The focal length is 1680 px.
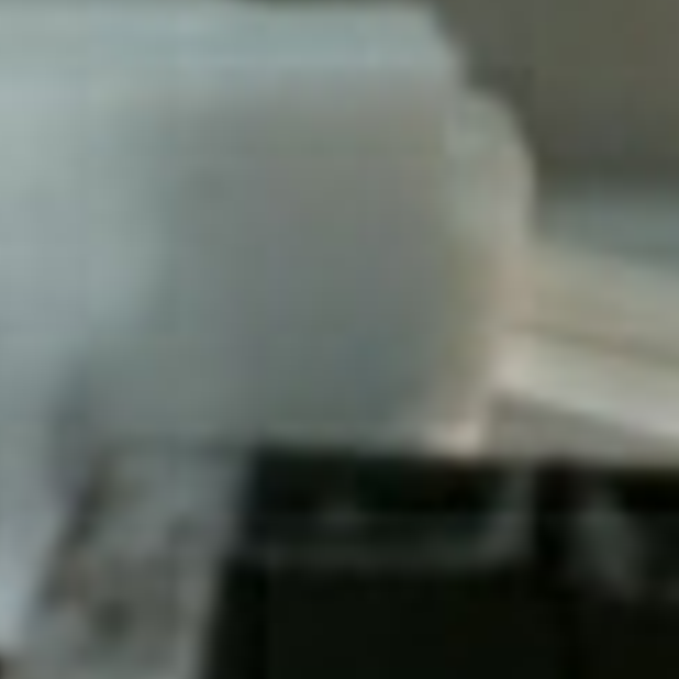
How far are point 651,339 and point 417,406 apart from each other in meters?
0.014

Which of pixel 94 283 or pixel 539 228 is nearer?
pixel 94 283

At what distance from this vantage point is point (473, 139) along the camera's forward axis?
6.7 centimetres

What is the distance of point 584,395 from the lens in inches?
2.83

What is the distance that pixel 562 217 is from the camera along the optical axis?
0.248 ft

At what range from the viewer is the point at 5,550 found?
0.058 m

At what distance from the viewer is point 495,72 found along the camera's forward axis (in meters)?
0.073

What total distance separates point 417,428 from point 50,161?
0.018m

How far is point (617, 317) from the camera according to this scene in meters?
0.071

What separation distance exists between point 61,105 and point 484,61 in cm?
2.6

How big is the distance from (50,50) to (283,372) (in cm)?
1.3

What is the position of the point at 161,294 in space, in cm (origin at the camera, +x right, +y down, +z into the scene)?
(-0.6, -0.1, 5.5)

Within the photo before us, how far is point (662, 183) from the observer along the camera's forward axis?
75mm

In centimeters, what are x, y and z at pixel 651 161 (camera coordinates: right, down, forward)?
(1.4, -0.8, 7.5)

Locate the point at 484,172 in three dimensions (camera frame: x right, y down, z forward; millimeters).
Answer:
(6, -6, 65)

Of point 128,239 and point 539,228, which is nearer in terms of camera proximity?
point 128,239

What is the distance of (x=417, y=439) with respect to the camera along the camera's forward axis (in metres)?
0.062

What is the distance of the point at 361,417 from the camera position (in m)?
0.061

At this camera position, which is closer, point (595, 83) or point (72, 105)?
point (72, 105)

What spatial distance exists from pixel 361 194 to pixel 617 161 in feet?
0.071
